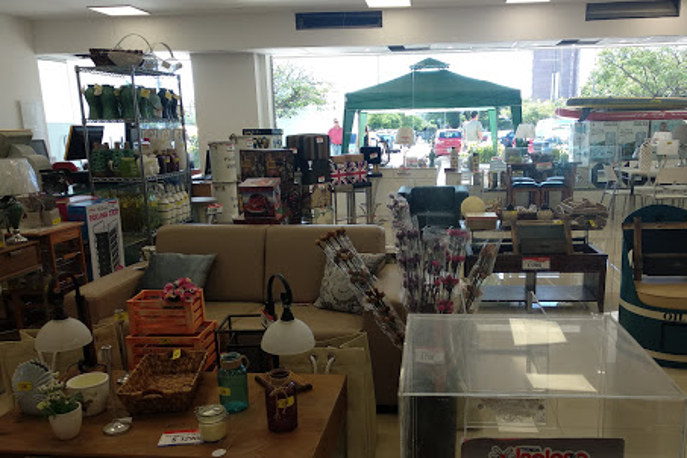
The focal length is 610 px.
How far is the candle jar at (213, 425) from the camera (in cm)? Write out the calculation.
Edge pixels: (211, 404), (211, 442)
Actual size: about 13.4 cm
Size in pixels = 442 - 404 = 38 px
Distance from the camera = focal length * actual size / size in pixels = 610 * 13.4 / 38 = 215.1 cm
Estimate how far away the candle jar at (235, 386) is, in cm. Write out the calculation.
Edge pixels: (230, 352), (234, 413)
Actual size: about 24.0 cm
Size in pixels = sqrt((234 - 230)^2 + (413 - 352)^2) = 61 px
Distance from the camera = focal length * actual size / size in pixels = 610 * 24.0 / 61 = 240.0 cm
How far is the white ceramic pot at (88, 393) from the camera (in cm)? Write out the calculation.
Edge pixels: (65, 387), (110, 387)
Actual size: about 17.4 cm
Size in pixels = 110 - 65 = 45 px
Distance from the camera = focal length * actual size / size in pixels = 610 * 17.4 / 45 = 235.9 cm
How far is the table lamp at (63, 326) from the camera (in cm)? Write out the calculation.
Edge pixels: (63, 274), (63, 353)
Actual size: about 29.2 cm
Size in pixels = 353 - 274 = 79 px
Distance from the camera = focal length * actual size / size in pixels = 610 * 29.2 / 79 = 225.5 cm
